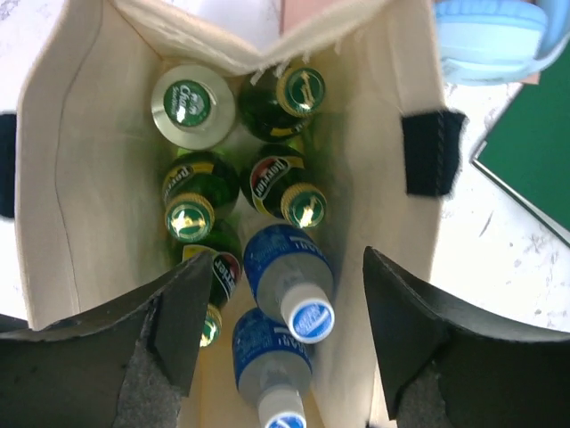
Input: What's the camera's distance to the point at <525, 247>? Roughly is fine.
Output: About 19 in
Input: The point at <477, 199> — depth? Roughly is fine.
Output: About 18 in
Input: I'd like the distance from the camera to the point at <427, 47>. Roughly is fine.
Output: About 5 in
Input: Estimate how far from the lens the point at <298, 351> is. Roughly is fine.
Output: About 11 in
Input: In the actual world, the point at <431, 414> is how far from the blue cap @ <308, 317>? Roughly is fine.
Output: About 5 in
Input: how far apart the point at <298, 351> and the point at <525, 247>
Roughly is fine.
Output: About 15 in
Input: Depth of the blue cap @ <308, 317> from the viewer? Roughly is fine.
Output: About 8 in
